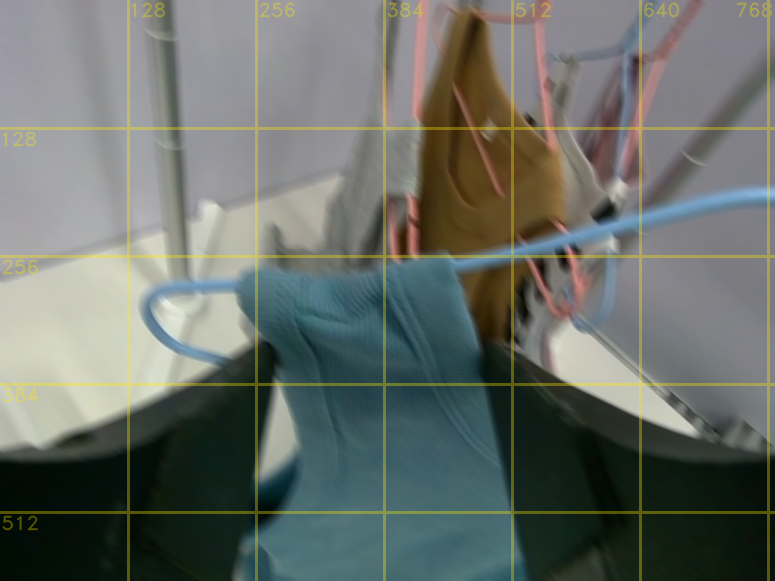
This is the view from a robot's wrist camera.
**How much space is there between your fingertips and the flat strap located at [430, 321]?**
0.023 meters

